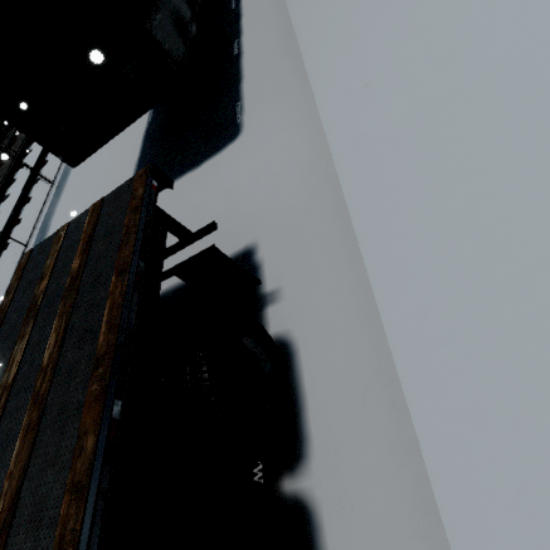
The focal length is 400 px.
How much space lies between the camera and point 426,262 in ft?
9.27

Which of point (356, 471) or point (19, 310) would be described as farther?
point (19, 310)

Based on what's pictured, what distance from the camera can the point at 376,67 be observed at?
4151mm

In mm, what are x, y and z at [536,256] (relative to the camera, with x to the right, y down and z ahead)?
(1538, -129, 2447)

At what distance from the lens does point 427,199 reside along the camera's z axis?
3048 millimetres

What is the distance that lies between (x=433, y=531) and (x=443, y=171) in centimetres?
238

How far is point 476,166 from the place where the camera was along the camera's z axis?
2.94 m

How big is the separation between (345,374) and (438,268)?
1.14 metres

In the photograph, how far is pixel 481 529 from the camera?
2.07 m

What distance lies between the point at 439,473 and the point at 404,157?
2314 millimetres

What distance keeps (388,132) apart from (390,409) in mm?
2331

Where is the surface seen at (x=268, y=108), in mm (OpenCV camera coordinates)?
(-107, -2597, 6002)

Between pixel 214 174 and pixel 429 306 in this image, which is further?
pixel 214 174

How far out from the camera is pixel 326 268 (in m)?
3.92

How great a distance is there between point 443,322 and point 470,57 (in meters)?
2.46

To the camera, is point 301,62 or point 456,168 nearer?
point 456,168

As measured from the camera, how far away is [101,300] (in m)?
2.91

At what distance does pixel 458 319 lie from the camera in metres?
2.54

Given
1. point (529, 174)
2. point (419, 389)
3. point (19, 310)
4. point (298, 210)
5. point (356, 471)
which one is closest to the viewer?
point (419, 389)

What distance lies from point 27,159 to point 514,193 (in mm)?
14318

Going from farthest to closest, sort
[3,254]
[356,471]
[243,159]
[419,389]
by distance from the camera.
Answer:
1. [3,254]
2. [243,159]
3. [356,471]
4. [419,389]

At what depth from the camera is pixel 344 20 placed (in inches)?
197

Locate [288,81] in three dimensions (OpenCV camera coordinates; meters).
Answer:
(0.21, -3.06, 6.04)
